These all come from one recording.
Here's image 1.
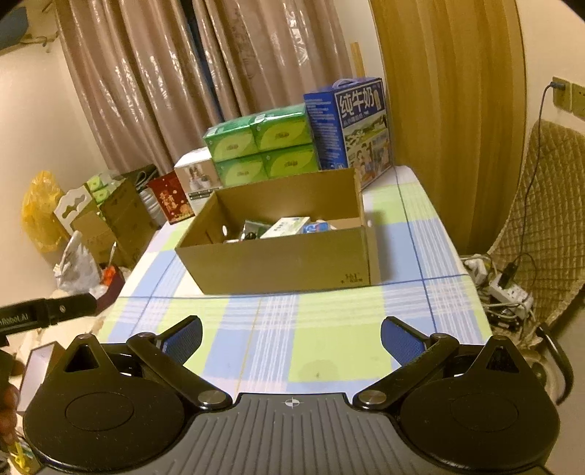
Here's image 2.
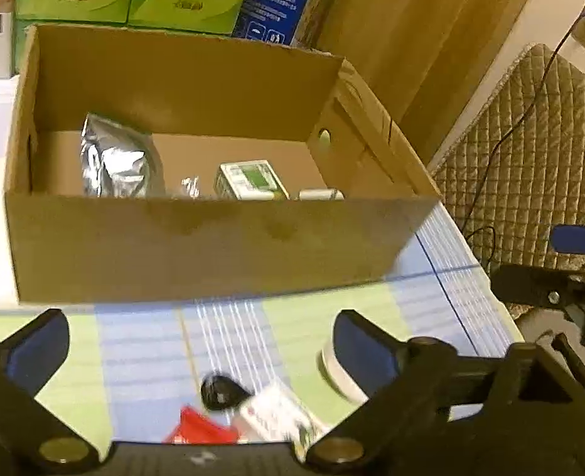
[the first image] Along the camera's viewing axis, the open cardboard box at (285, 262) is 463 mm out.
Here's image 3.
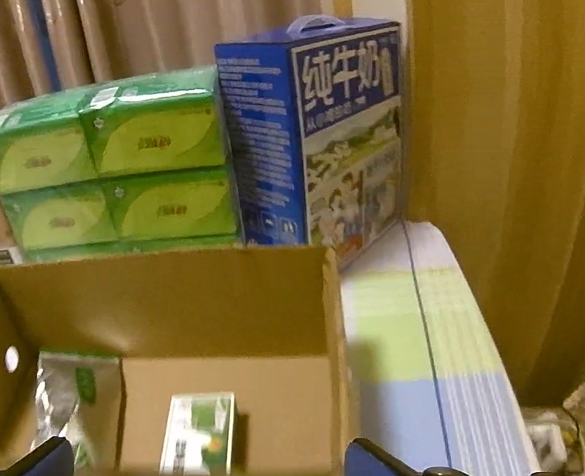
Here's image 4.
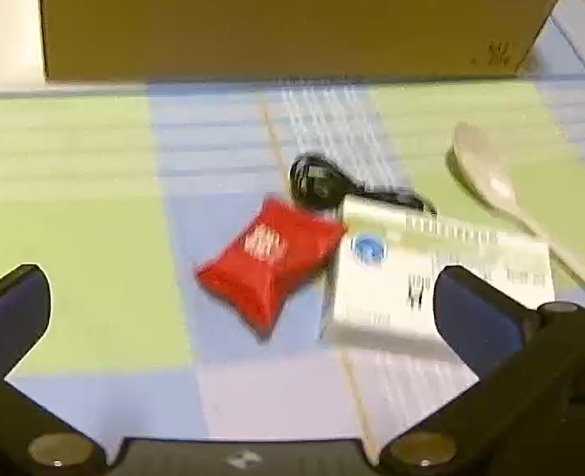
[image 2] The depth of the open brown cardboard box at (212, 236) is 331 mm.
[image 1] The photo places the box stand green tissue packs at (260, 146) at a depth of 655 mm.
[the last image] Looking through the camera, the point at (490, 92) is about 448 mm away.
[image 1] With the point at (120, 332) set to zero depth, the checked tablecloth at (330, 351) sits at -131 mm.
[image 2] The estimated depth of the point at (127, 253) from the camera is 317 mm.
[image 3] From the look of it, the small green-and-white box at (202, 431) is 380 mm from the camera.
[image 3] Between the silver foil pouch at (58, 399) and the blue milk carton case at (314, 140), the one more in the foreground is the silver foil pouch.
